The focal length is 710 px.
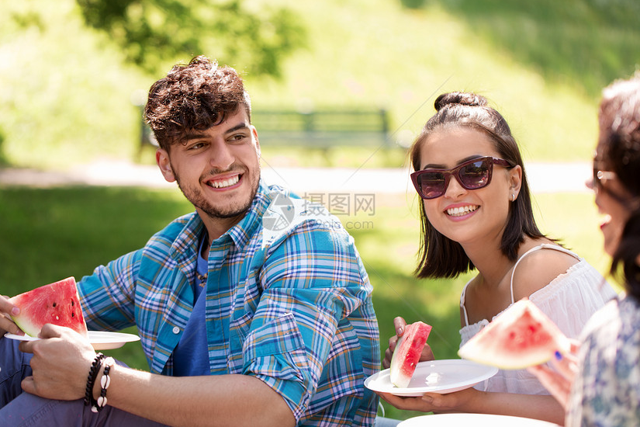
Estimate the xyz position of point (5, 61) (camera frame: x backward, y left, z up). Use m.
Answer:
(-16.05, 7.14, 3.45)

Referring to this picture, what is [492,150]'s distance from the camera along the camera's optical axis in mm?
3096

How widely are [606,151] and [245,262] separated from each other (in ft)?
5.37

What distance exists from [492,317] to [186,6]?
6375 millimetres

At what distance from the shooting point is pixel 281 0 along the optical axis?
67.9 feet

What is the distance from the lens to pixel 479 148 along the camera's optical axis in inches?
121

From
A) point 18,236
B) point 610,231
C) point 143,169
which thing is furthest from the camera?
point 143,169

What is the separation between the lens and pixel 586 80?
1777cm

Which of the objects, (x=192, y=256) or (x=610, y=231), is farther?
(x=192, y=256)

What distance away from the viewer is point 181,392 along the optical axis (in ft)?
8.26

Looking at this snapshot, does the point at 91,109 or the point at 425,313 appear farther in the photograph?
the point at 91,109

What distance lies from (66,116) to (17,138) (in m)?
1.22

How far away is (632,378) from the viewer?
161 cm

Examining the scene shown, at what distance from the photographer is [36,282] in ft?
23.5

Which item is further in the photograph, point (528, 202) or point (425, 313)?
point (425, 313)

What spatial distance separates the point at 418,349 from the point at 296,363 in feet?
1.67

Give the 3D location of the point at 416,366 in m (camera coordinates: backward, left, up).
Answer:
(-2.88, -0.39, -0.62)

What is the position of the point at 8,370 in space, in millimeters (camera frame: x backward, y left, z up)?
(-3061, 1351, -681)

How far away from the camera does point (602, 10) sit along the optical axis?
21.8 m

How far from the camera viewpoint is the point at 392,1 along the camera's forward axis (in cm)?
2189

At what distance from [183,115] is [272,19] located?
19.8 ft

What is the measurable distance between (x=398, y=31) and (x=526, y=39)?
11.6 feet

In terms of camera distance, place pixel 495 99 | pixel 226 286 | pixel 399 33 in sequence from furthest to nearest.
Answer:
pixel 399 33, pixel 495 99, pixel 226 286
